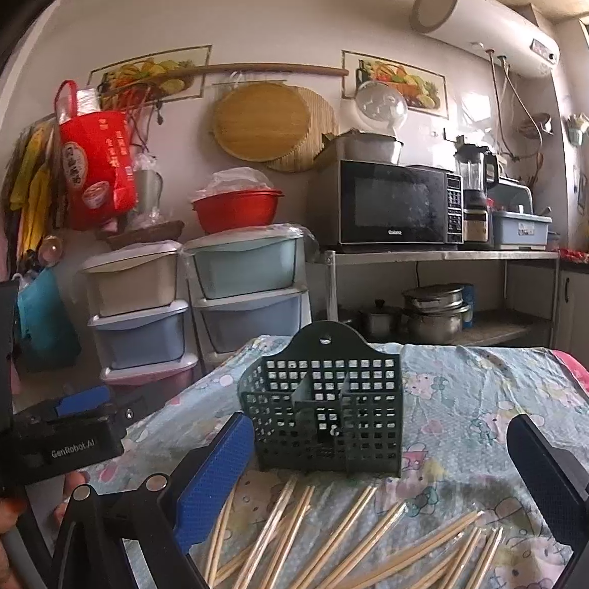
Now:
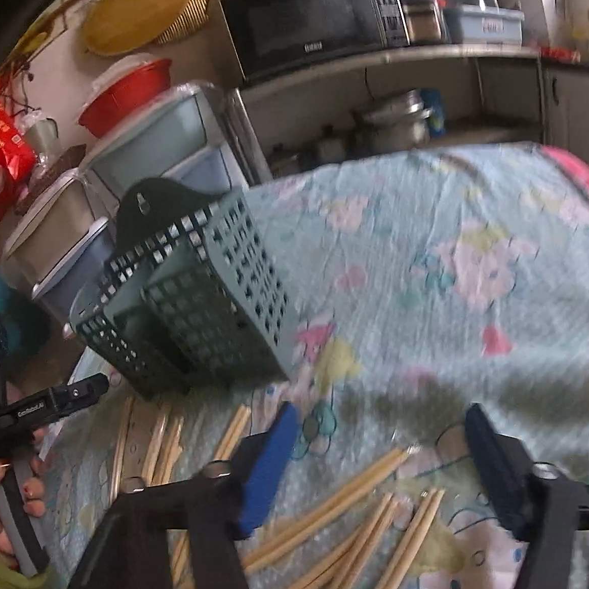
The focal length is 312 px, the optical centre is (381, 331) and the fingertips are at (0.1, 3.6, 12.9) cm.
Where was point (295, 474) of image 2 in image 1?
[412, 524]
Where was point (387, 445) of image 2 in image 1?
[468, 509]
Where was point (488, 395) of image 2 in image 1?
[522, 486]
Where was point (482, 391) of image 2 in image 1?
[519, 484]
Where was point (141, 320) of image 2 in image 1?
[310, 411]
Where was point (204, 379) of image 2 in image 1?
[330, 466]
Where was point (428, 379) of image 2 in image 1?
[491, 478]
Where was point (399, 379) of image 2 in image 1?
[475, 478]
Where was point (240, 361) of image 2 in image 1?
[371, 459]
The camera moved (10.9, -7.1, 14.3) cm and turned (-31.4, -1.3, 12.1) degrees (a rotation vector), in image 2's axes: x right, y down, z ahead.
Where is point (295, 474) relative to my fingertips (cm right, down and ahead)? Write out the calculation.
Same point in image 1: (412, 524)
Lens distortion: too large to triangulate
Depth by eye ≈ 16.6 cm
Right of the camera ≈ -5.1 cm
Down from the camera ≈ 8.5 cm
From the fingertips = (right, down, depth) - fingertips = (-5.1, 8.5, 16.6) - (0.1, 3.6, 12.9) = (-5.2, 4.9, 3.7) cm
Would closing now pinch that exact spot? no
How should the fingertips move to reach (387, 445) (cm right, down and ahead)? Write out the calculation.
Same point in image 1: (468, 509)
Lens distortion: too large to triangulate
Depth by eye ≈ 16.7 cm
Right of the camera ≈ 0.3 cm
Down from the camera ≈ 6.4 cm
From the fingertips = (right, down, depth) - fingertips = (0.3, 6.4, 16.7) - (0.1, 3.6, 12.9) = (0.2, 2.8, 3.8) cm
Would closing now pinch that exact spot? no
